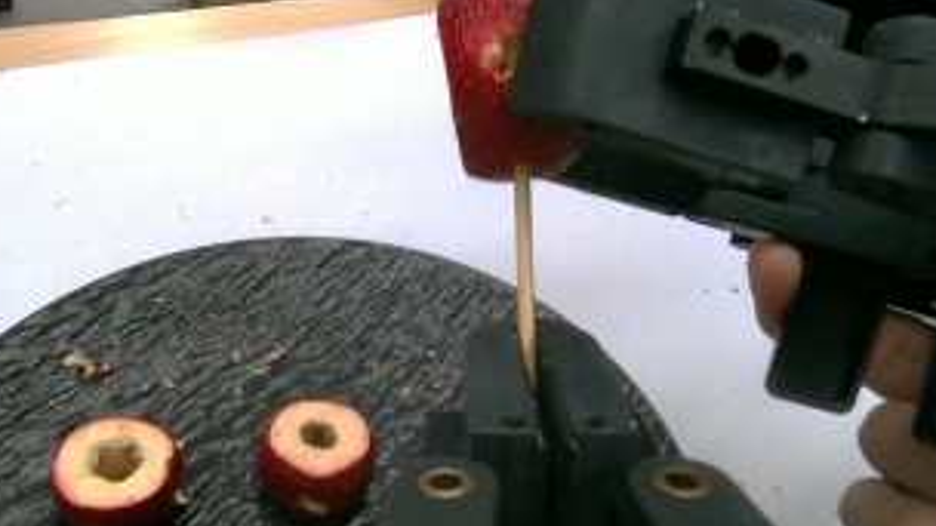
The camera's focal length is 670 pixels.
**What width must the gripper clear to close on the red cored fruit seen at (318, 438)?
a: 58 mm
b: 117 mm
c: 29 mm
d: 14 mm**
c

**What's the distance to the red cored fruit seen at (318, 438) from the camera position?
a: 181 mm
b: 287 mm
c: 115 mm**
a

